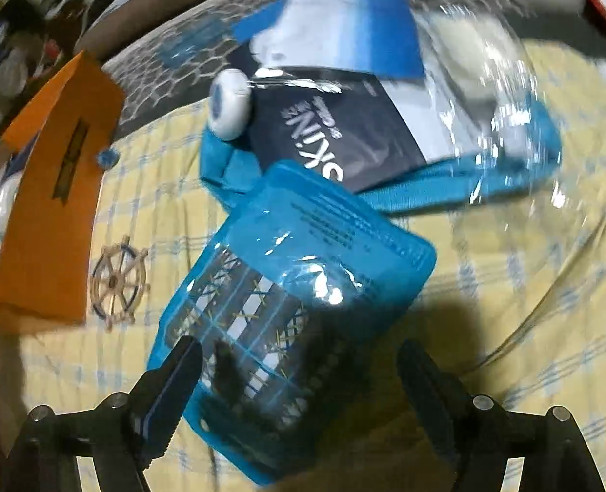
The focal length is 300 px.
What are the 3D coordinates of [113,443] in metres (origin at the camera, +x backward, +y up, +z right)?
(-0.049, -0.047, -0.045)

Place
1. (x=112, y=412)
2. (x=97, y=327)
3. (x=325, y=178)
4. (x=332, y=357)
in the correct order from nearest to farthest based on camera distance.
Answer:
(x=112, y=412) → (x=332, y=357) → (x=325, y=178) → (x=97, y=327)

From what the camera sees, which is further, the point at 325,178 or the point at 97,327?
the point at 97,327

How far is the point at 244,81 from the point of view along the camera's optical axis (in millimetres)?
160

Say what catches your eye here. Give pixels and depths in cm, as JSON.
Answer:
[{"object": "teal bag", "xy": [404, 188], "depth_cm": 14.6}, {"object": "blue pouch", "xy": [296, 296], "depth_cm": 12.9}, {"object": "dark packet", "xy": [340, 129], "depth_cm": 15.2}, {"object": "small white round jar", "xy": [229, 102], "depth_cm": 15.9}]

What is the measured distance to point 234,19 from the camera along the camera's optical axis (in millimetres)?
302

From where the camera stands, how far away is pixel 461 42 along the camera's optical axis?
128 mm

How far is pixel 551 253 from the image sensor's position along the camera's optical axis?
0.124 meters

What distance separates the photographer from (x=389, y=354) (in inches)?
5.31

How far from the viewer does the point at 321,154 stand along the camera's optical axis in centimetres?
15.4

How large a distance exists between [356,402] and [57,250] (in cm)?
24.4

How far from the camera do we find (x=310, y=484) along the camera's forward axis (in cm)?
11.8

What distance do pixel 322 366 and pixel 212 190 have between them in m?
0.112

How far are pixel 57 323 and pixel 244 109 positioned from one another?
21.7 cm

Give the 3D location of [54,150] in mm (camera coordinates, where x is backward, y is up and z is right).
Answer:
(-187, 87, -218)

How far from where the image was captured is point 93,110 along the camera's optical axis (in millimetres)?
244

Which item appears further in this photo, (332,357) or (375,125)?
(375,125)

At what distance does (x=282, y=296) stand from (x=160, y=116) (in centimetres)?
24.0
